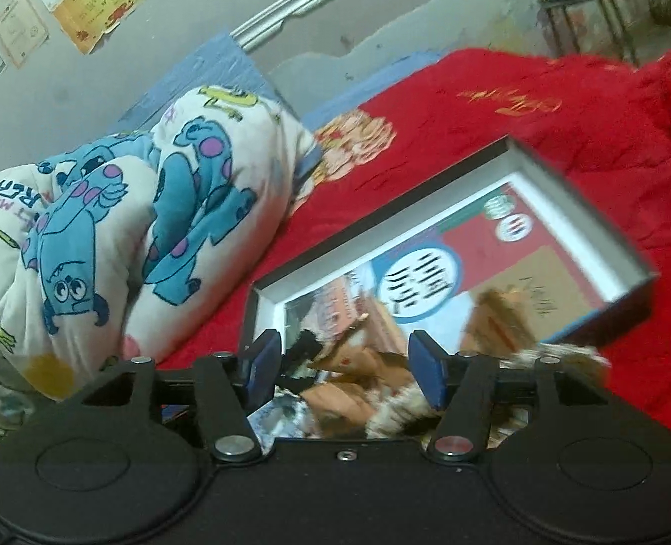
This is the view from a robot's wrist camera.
[INFO] camera proximity the spot at (231, 92) vs the spot at (484, 39): the spot at (231, 92)
[INFO] camera proximity the spot at (619, 391) vs the spot at (514, 10): the spot at (619, 391)
[INFO] camera proximity the spot at (229, 403) vs the spot at (568, 64): the spot at (229, 403)
